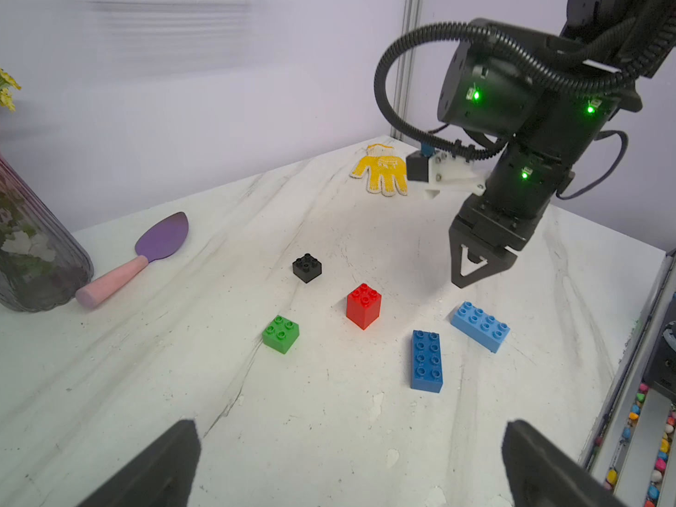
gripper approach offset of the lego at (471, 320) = 267 mm
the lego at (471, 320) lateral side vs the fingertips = Right
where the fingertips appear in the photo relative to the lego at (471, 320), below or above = Below
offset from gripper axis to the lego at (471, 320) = Right: 149 mm, down: 159 mm
